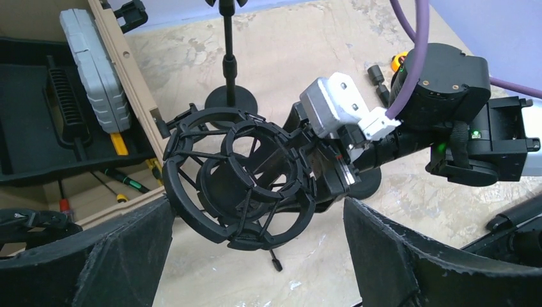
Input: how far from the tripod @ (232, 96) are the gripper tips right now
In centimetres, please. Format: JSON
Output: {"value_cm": 41.7}
